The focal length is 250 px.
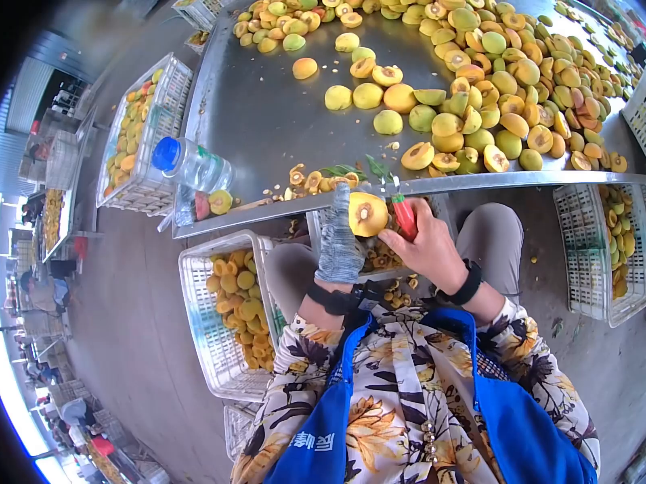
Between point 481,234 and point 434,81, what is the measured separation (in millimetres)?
385

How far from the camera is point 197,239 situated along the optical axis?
1.090 m

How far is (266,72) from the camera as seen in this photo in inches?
22.65

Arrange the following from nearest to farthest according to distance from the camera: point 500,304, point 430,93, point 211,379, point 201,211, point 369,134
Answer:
point 500,304
point 430,93
point 369,134
point 201,211
point 211,379

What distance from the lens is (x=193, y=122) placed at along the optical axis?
1.976 feet

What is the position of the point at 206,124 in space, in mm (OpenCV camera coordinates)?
(-356, -348, 620)

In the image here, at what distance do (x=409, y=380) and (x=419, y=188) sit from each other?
302 mm

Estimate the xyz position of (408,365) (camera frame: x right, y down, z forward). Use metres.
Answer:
(0.097, 0.144, 0.251)

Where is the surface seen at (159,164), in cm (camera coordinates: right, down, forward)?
(-31.0, -14.4, 37.3)

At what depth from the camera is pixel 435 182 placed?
1.249ft

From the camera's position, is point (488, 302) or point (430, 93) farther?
point (430, 93)

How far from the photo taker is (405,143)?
454 millimetres

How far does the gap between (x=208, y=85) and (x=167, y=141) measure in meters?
0.425

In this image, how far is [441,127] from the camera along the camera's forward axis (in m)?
0.384

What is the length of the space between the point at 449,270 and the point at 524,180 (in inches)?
10.62

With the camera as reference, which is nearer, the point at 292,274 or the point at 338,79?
the point at 292,274

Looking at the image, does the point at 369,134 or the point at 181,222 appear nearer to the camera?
the point at 369,134

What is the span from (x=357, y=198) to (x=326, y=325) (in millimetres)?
181

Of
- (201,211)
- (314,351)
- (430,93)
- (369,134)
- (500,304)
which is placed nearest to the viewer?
(500,304)

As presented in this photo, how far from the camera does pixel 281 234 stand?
3.036 ft

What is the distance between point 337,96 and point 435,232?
0.390 meters

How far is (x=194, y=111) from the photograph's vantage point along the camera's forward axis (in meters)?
0.594

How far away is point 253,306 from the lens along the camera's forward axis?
0.806 metres
